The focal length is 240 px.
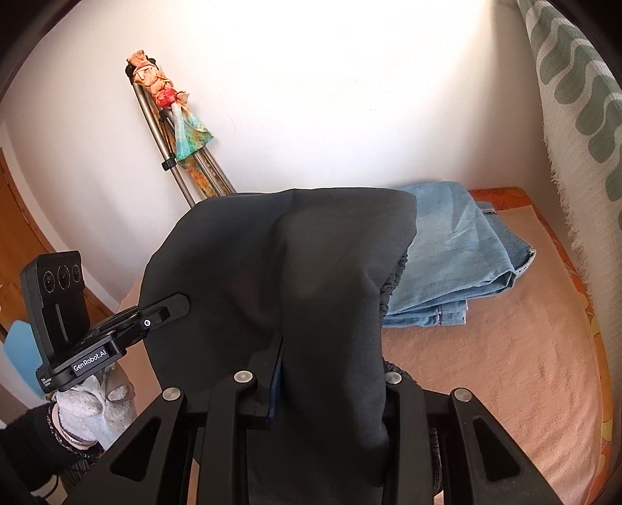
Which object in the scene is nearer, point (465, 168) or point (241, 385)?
point (241, 385)

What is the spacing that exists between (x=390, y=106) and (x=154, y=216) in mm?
701

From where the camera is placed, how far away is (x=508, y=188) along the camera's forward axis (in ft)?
1.109

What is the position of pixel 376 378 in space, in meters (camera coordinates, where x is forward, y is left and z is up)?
(0.074, -0.022, -0.038)

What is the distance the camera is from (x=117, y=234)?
75.2cm

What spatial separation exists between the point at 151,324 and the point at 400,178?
17.20 inches

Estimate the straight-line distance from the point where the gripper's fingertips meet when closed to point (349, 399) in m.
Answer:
0.061

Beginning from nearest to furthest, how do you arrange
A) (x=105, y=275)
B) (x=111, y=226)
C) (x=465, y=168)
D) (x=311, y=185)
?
(x=465, y=168), (x=311, y=185), (x=111, y=226), (x=105, y=275)

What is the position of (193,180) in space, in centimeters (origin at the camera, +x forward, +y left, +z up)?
(45.0, 25.6, 18.4)

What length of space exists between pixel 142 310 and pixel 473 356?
0.999ft

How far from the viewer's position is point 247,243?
165 mm

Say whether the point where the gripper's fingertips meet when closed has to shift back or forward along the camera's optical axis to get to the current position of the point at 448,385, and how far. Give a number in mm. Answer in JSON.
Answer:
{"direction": "forward", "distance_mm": 53}

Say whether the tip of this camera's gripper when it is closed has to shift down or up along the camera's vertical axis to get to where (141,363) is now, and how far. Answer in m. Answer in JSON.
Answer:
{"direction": "down", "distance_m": 0.164}

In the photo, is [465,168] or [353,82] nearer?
[353,82]

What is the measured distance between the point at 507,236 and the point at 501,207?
0.376 feet

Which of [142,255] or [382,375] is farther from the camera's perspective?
[142,255]

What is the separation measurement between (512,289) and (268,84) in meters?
0.486

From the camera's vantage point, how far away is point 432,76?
0.251 meters

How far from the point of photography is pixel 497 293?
0.636 feet

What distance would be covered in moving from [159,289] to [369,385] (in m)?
0.170

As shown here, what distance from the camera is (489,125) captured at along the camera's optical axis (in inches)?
10.56

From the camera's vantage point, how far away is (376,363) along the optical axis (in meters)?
0.077

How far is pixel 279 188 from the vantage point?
49.1 centimetres

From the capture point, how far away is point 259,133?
408 millimetres

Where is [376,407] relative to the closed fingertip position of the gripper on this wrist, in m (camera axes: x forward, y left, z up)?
(-0.063, -0.020, -0.009)

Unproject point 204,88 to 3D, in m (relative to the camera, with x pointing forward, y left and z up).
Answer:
(0.346, 0.215, 0.354)

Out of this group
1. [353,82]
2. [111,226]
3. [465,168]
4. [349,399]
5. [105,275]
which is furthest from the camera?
[105,275]
